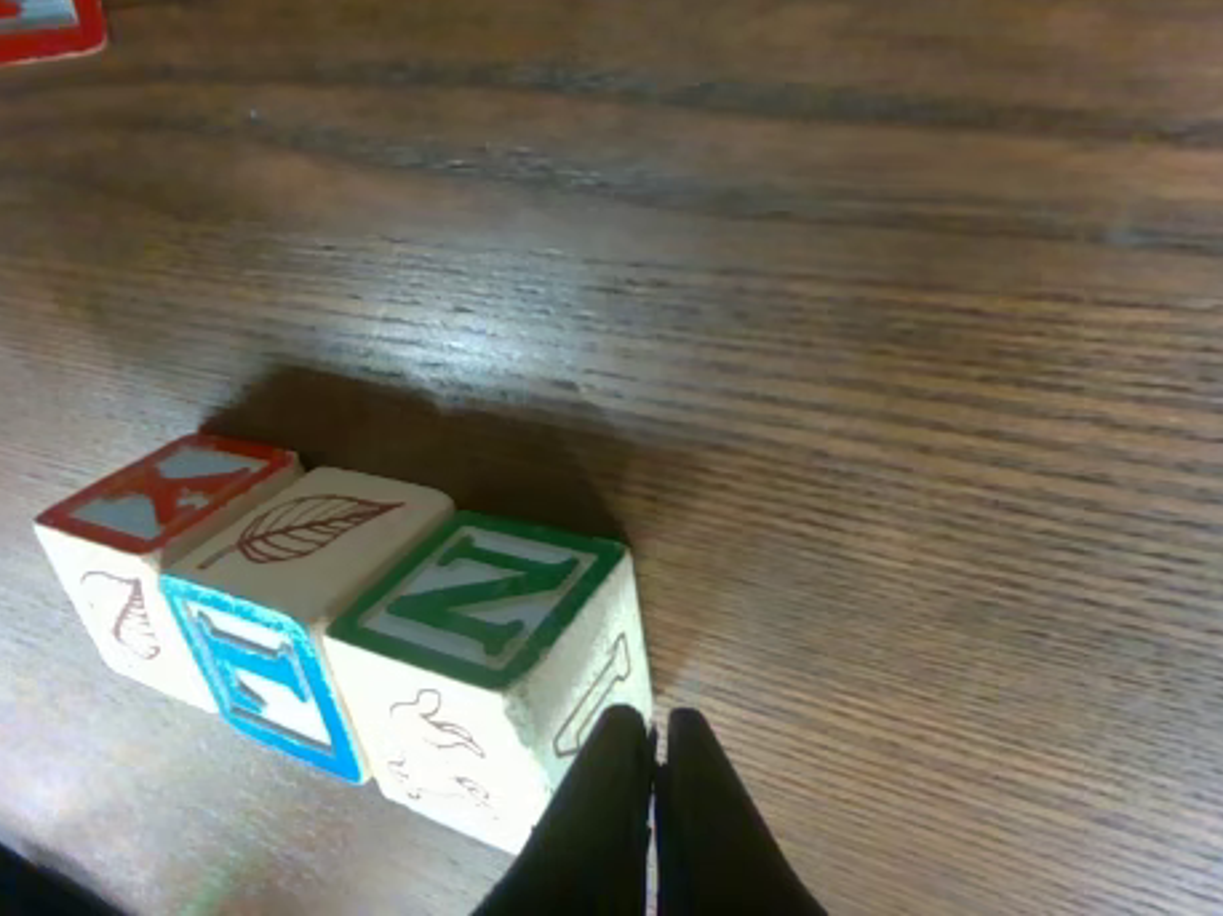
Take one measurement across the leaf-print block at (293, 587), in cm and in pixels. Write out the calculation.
Physical span: about 4.0 cm
Edges: (247, 732), (331, 470)
Apparent span = sqrt((331 - 247)^2 + (732 - 470)^2) = 275 px
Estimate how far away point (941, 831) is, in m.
0.116
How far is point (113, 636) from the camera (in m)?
0.132
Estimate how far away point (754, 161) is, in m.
0.086
